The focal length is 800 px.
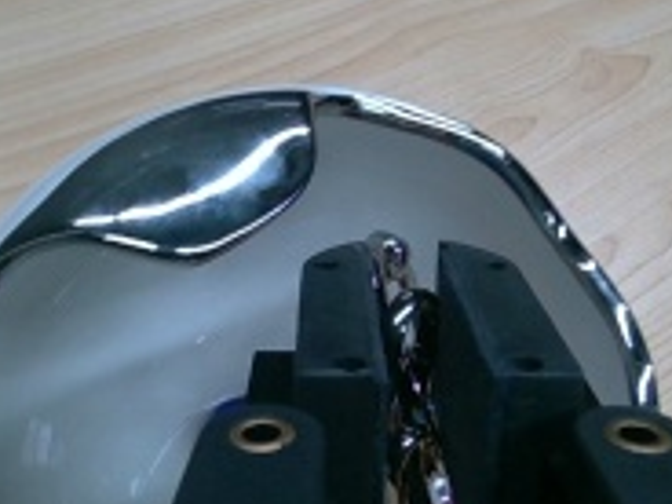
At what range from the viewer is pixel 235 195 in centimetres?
12.2

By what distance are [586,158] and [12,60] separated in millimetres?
213

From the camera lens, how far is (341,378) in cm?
8.0

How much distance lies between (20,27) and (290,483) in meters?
0.281

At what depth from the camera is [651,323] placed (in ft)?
0.844

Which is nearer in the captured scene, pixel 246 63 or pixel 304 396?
pixel 304 396

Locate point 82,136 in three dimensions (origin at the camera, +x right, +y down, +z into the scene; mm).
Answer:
(-88, -40, 273)

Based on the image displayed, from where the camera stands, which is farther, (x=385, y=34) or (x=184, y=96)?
(x=385, y=34)

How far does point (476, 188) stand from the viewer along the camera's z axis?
156 millimetres

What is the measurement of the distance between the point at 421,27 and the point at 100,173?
23.2 centimetres

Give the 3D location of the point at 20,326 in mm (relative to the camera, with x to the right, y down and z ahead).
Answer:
(-47, 11, 117)

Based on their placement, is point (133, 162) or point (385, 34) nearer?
point (133, 162)

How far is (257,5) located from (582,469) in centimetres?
28.4

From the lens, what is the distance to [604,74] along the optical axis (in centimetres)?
32.2

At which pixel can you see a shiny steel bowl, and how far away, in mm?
(173, 173), 121 mm

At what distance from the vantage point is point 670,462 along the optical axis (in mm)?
66

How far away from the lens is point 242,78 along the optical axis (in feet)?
0.976

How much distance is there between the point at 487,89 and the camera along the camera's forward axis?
0.310 metres
